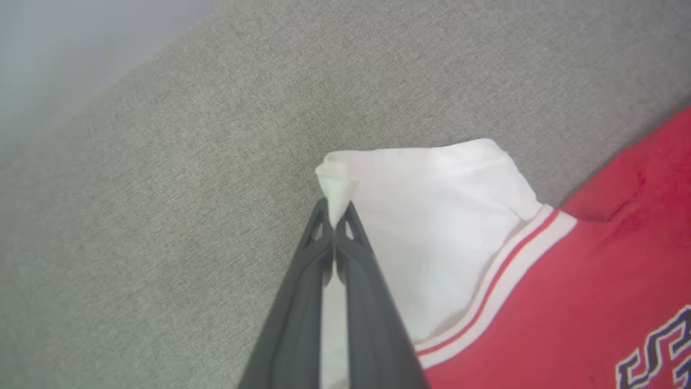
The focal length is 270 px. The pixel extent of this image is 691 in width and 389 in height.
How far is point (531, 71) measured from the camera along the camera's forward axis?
6.57 inches

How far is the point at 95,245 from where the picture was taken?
0.542ft

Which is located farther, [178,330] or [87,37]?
[87,37]

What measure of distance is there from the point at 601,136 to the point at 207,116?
253 millimetres

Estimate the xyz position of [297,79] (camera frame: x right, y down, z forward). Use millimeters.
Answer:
(-32, -70, 174)

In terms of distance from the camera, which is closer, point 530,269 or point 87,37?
point 530,269

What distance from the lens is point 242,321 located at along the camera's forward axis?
0.153 meters

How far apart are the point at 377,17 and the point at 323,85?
6.2 cm

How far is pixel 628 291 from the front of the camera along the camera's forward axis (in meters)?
0.148

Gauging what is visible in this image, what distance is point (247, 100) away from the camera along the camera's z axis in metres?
0.174

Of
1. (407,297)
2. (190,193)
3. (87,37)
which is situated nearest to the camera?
(407,297)

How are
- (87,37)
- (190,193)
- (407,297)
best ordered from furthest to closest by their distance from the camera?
(87,37), (190,193), (407,297)

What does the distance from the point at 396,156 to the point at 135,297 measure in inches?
7.17

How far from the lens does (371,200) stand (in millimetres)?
151

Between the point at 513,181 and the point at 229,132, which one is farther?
the point at 229,132

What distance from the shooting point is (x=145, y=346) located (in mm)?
154

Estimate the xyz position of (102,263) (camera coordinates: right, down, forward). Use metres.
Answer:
(-0.157, 0.051, 0.163)

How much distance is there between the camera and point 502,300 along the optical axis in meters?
0.146

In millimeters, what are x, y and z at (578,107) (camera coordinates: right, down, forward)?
(147, -49, 163)

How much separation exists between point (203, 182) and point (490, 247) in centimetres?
17.6

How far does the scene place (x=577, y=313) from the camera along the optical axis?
14.6cm

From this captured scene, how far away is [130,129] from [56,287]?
0.378 ft

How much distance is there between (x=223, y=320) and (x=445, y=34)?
22.8cm
